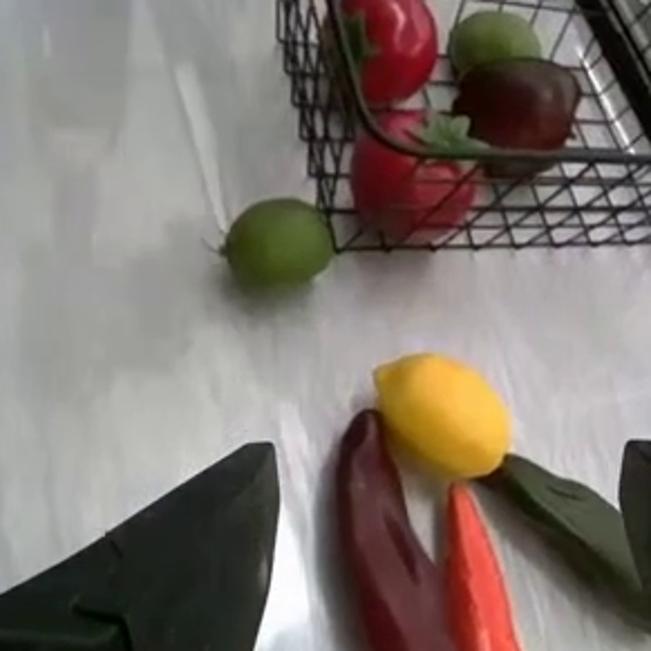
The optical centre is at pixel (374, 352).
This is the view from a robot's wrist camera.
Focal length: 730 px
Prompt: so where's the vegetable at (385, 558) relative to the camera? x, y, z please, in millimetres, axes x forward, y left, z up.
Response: (305, -1, -86)

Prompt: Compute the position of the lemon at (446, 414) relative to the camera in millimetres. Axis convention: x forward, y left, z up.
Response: (331, -28, -28)

